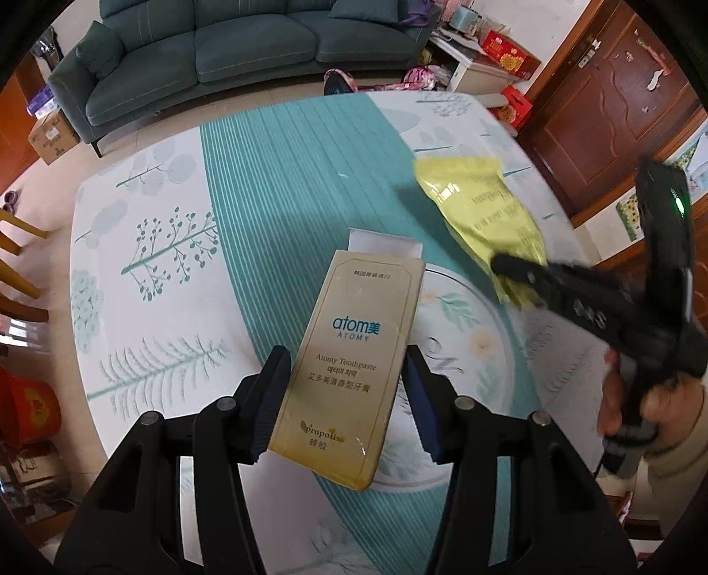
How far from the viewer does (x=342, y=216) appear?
0.792ft

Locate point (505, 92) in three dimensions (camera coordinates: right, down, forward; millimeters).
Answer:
(1051, -1241, 1277)

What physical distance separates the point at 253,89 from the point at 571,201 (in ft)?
7.106

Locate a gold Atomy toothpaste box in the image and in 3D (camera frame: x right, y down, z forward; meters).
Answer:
[354,354], at (0.003, 0.033, 0.116)

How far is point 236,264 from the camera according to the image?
0.209 m

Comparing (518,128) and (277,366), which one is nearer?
(277,366)

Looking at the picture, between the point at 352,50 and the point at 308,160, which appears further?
the point at 352,50

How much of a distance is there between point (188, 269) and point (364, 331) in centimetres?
16.4

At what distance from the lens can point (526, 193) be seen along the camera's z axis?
1.026 feet

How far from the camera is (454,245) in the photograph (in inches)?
9.99

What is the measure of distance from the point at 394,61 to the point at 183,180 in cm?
152.9

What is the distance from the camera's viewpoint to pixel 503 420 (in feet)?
0.214

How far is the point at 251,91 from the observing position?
1.116 m

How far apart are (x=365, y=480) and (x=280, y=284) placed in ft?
0.513

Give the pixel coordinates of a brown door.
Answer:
[611,115]

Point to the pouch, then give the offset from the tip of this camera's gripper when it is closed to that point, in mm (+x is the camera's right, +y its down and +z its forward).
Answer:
(482, 217), offset (108, -84, 66)

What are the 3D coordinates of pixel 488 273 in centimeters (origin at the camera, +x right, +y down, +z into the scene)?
(11.5, -0.4, 20.3)

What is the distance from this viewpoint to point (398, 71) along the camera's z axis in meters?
1.296

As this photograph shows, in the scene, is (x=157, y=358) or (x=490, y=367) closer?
(x=157, y=358)

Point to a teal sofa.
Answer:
(213, 53)

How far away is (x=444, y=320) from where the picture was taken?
22.6 centimetres

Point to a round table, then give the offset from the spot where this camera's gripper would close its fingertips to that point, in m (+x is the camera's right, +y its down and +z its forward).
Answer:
(146,319), offset (-0.165, -0.002, 0.047)
